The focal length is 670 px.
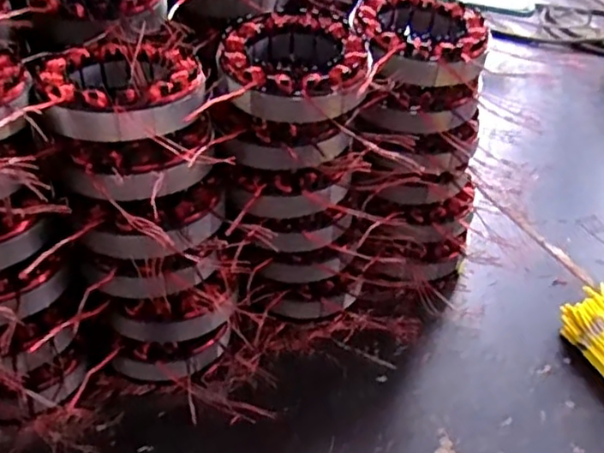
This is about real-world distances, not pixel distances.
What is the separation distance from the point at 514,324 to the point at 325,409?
165 mm

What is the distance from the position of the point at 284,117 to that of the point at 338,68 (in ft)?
0.134

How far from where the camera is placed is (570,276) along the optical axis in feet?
1.727

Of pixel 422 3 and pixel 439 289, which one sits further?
pixel 439 289

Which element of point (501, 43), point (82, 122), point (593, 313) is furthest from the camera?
point (501, 43)

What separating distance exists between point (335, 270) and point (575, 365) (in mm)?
180

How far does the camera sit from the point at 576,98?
76.9 centimetres

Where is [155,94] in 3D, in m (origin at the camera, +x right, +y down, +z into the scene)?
(-0.074, -0.066, 0.336)

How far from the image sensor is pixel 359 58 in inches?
14.89

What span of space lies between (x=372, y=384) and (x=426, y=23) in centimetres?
24.2

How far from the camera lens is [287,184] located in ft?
1.287

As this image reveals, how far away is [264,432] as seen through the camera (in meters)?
0.397

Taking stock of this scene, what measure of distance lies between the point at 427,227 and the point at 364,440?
156mm

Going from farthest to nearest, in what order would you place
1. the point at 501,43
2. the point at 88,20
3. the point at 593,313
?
the point at 501,43 > the point at 593,313 > the point at 88,20

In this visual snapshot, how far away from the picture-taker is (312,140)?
0.375 meters

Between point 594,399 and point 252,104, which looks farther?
point 594,399

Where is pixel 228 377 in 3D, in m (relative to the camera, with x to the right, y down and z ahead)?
(-0.048, 0.098, 0.432)

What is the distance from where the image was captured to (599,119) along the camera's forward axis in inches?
29.06

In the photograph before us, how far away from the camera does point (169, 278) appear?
37.6 centimetres

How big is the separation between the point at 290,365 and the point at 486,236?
0.699 feet

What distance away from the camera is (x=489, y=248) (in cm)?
54.1

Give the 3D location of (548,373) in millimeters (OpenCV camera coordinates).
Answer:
(168, 100, 451)

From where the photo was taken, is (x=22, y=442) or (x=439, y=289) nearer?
(x=22, y=442)
